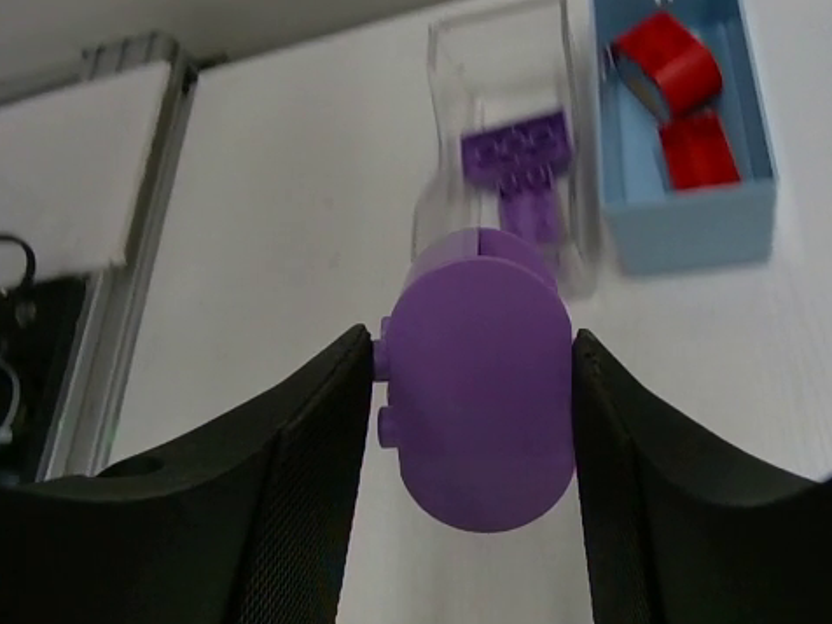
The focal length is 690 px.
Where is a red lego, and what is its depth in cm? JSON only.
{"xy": [659, 49], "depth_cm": 36.2}
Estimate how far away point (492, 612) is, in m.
0.305
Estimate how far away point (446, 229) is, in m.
0.407
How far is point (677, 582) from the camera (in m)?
0.062
